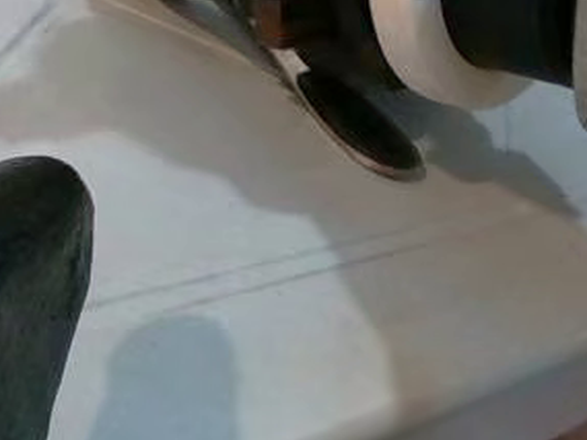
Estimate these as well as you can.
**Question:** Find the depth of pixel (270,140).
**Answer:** about 7.1 in

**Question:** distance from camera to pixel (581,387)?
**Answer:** about 6.4 in

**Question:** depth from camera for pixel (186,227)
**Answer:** about 6.2 in

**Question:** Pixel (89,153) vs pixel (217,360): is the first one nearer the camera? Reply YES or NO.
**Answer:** NO

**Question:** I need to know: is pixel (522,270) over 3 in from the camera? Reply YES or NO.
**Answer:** YES

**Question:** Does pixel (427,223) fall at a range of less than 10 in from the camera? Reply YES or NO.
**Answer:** YES

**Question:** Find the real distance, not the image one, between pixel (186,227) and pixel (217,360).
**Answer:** about 1.2 in

